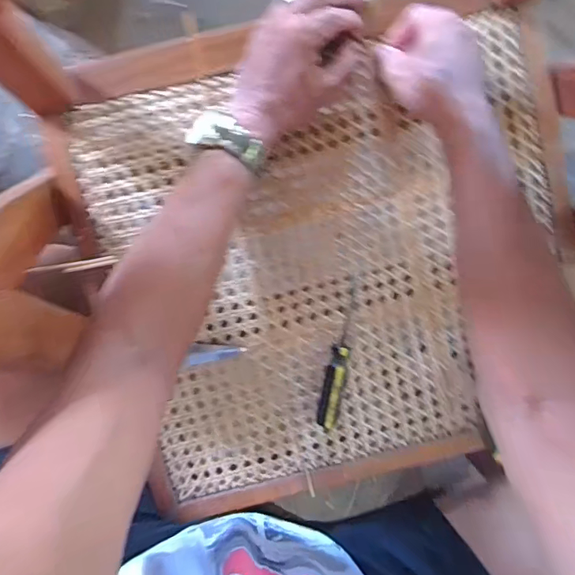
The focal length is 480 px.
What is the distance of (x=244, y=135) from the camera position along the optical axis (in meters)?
0.409

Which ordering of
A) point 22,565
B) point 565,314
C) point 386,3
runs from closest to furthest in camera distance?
point 22,565 → point 565,314 → point 386,3

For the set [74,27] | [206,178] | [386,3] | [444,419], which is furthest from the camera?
[74,27]

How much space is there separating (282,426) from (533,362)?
27.3 cm

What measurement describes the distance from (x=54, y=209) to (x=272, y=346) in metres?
0.253

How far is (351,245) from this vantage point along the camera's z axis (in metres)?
0.493

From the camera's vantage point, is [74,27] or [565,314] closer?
[565,314]

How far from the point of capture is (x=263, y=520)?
1.557 feet

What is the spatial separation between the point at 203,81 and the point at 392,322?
0.307 metres

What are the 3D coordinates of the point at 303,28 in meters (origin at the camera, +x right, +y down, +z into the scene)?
(0.014, -0.217, 0.404)

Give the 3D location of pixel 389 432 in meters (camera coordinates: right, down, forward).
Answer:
(0.111, 0.157, 0.520)

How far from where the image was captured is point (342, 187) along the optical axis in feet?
1.598

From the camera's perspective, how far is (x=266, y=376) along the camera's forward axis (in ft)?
1.660

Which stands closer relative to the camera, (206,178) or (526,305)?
(526,305)

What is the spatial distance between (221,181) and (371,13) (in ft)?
0.759

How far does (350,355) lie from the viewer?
1.666 ft

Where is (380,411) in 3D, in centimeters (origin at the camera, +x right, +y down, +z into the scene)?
(10.0, 13.3, 51.7)

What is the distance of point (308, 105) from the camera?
1.414ft

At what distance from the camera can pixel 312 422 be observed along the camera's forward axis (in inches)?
20.23

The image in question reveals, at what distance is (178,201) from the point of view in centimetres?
39.2

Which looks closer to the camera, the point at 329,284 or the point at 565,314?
the point at 565,314

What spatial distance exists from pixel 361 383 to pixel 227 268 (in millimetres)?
186

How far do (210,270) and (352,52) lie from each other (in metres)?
0.252
